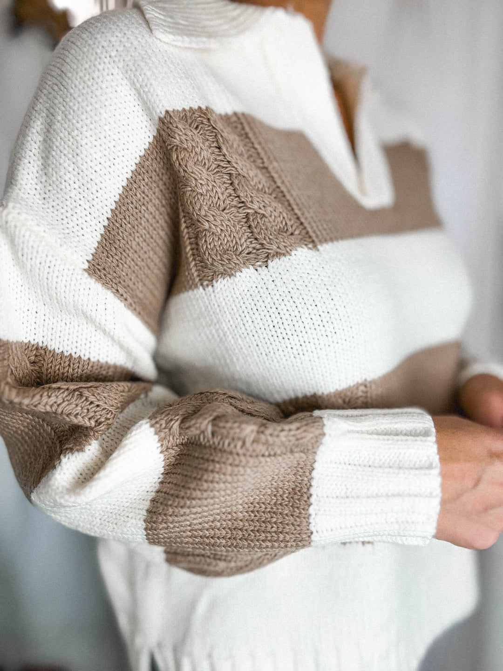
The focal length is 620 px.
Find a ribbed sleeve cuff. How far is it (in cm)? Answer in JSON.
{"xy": [376, 478], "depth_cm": 44.8}
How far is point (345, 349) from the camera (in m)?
0.473
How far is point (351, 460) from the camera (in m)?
0.448
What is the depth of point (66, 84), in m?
0.437
